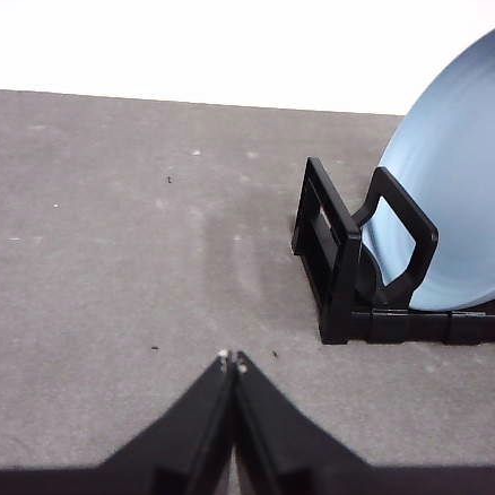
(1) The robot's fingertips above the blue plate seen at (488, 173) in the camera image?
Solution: no
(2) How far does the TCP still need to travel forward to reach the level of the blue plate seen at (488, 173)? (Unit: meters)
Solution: 0.227 meters
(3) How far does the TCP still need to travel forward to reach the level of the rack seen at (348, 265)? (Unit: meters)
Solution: 0.158 meters
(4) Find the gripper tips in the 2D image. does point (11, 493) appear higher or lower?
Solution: lower
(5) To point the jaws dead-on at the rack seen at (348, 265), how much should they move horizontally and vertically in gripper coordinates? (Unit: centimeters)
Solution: right by 6.6 centimeters and down by 3.0 centimeters
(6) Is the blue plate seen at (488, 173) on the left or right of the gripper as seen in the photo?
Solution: right
